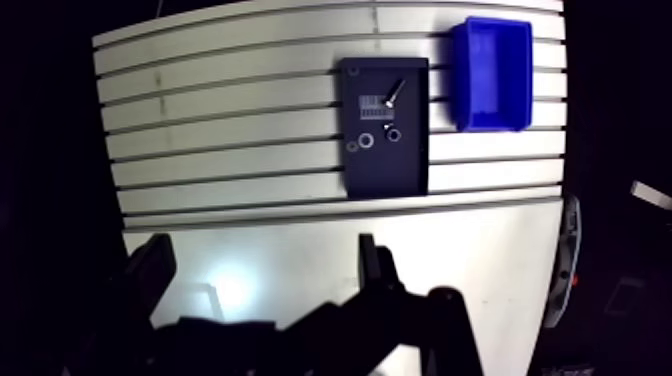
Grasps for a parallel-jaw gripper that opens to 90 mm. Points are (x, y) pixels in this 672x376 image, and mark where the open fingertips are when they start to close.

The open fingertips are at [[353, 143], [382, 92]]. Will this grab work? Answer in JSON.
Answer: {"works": false, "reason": "too_narrow"}

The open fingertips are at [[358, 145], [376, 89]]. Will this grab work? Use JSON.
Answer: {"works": false, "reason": "too_narrow"}

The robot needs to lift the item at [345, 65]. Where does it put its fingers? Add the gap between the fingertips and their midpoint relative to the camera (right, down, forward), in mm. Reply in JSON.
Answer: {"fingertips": [[337, 119], [397, 116]], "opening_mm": 90, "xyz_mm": [54, -121, 567]}

